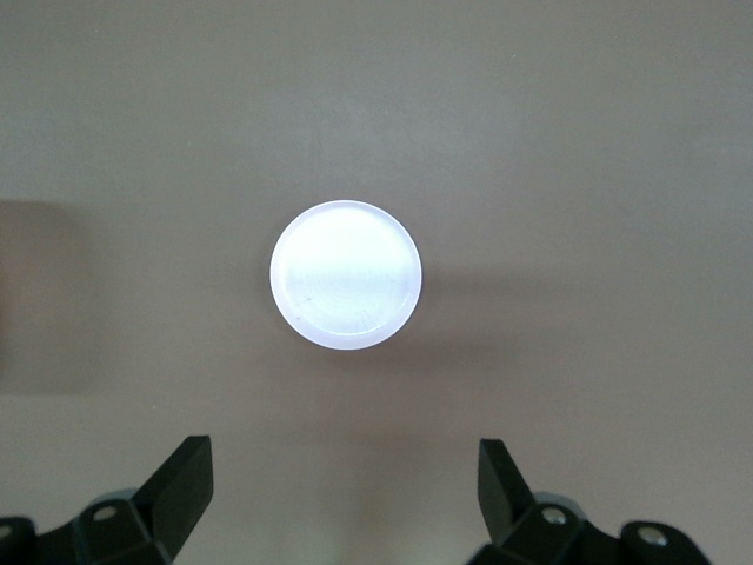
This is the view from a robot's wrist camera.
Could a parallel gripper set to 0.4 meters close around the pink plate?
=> Yes.
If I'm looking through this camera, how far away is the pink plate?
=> Approx. 0.570 meters.
